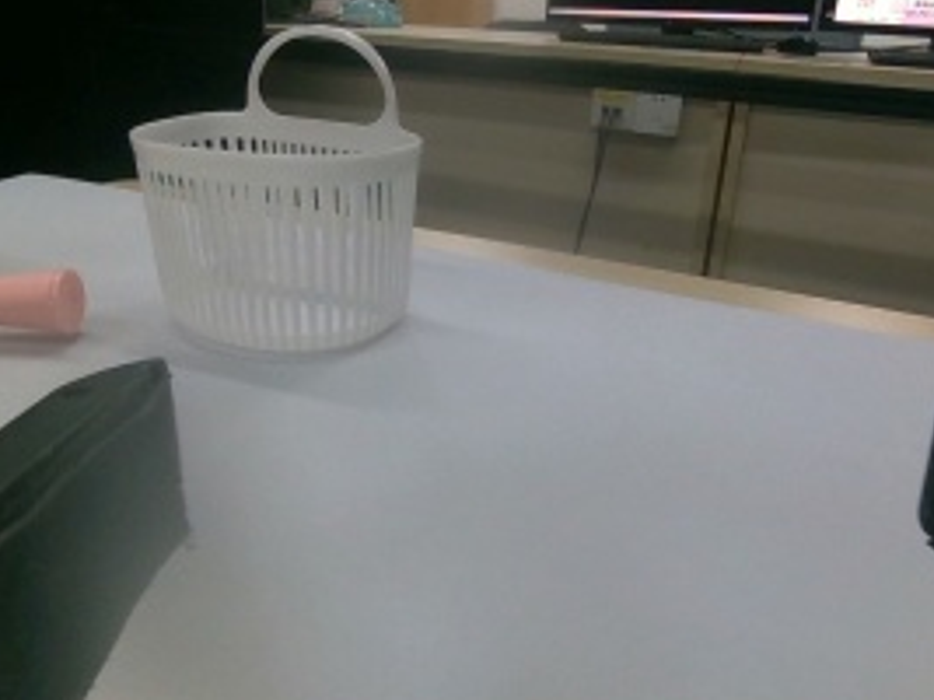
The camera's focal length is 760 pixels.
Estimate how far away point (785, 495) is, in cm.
27.0
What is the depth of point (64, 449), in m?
0.067
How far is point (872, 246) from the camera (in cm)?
141.4
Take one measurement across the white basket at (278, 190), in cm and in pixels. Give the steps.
Physical size: about 12.9 cm
Edges: (148, 222), (419, 167)
Size in the image = sqrt((419 - 148)^2 + (222 - 167)^2) = 277 px
